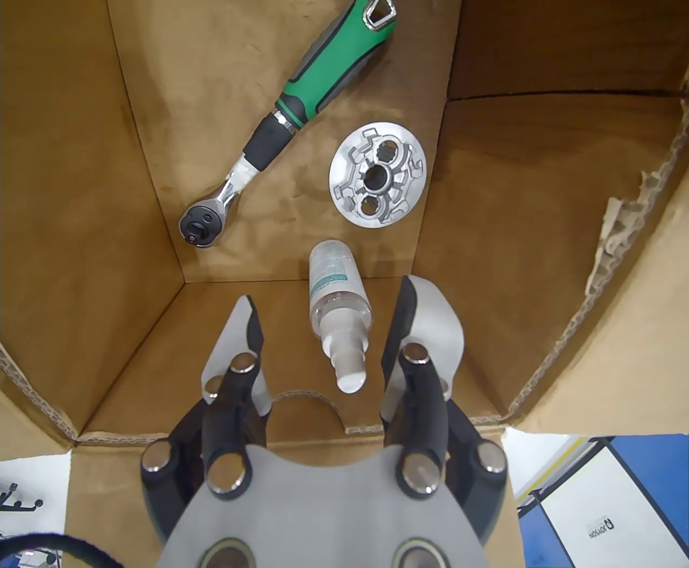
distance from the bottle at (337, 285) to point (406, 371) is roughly 8.5 cm
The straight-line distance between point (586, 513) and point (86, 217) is 379.3 cm.
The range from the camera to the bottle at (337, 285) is 15.9 cm.
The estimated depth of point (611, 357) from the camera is 9.4 cm.
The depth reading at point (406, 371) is 8.1 cm.
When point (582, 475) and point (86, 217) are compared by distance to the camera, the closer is point (86, 217).
